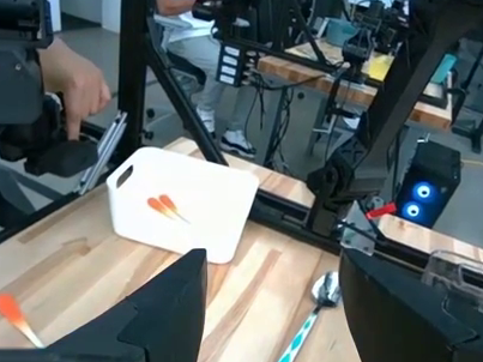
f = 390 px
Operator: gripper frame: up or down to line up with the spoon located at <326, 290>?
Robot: Down
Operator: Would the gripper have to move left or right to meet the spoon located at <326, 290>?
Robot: Right
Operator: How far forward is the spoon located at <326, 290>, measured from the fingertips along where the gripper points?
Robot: Roughly 13.5in
